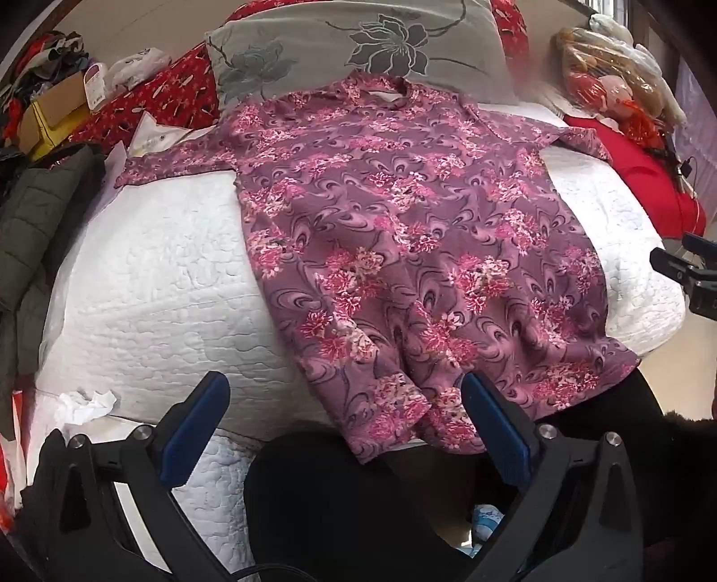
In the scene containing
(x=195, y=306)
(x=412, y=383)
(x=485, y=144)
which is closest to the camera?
(x=412, y=383)

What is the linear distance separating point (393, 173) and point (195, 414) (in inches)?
11.11

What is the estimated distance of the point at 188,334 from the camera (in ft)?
0.69

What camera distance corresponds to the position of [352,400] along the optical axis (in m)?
0.15

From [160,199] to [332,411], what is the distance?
0.38 metres

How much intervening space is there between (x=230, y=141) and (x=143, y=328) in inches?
12.13

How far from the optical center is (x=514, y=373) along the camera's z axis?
178 millimetres

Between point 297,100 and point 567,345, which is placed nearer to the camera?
point 567,345

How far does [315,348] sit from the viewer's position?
0.17 meters

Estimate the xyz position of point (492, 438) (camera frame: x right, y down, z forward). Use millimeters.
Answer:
(49, 49, 78)

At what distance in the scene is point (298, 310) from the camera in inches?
7.38

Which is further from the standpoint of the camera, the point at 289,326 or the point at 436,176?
the point at 436,176

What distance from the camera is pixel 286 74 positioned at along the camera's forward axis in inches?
14.41

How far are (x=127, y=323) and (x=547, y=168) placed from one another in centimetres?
52.0

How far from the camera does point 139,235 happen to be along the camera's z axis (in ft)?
0.93

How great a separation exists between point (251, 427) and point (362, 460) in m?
0.11

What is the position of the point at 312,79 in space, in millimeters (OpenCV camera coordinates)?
(-73, -390, 376)

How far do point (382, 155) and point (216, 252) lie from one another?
0.698 feet

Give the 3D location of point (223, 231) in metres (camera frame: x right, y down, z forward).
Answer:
(-0.128, -0.066, 0.248)

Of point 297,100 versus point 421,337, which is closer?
point 421,337

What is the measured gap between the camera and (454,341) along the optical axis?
17.6 cm

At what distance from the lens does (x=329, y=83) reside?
15.04 inches

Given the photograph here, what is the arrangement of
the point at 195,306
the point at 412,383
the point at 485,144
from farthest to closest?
the point at 485,144
the point at 195,306
the point at 412,383
